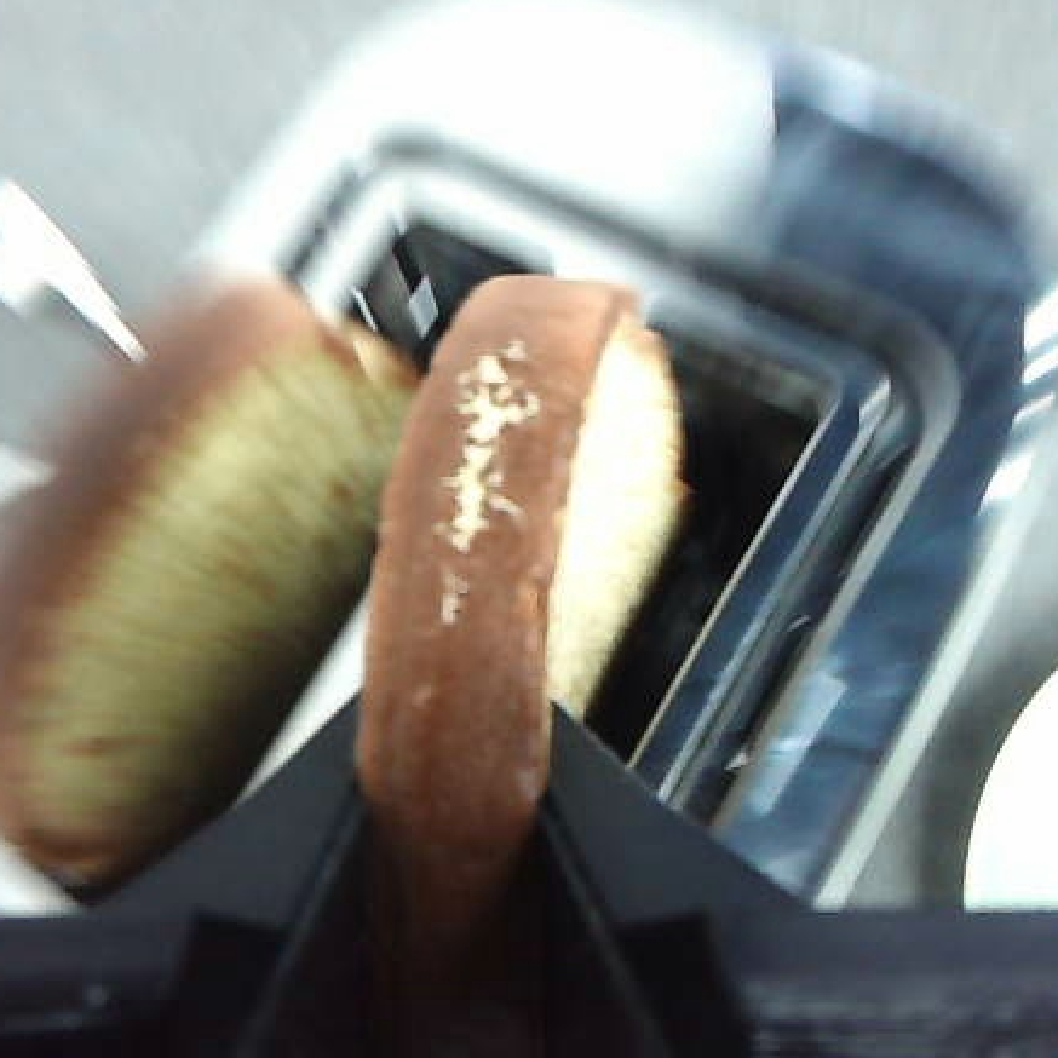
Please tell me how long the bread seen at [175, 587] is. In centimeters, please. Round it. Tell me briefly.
10 centimeters, roughly.

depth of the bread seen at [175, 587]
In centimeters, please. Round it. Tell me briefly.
Approximately 18 centimeters.

